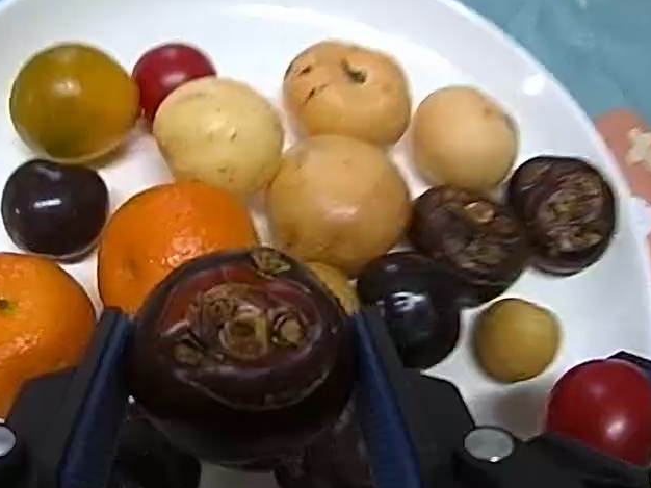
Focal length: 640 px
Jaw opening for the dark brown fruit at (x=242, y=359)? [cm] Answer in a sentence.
The width across the dark brown fruit at (x=242, y=359) works out to 3.9cm.
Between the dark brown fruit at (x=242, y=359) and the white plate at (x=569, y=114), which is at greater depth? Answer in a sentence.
Of the dark brown fruit at (x=242, y=359) and the white plate at (x=569, y=114), the camera is farther from the white plate.
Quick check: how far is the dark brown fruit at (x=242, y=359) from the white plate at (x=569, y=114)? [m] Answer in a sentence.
The Euclidean distance from the dark brown fruit at (x=242, y=359) to the white plate at (x=569, y=114) measures 0.182m.
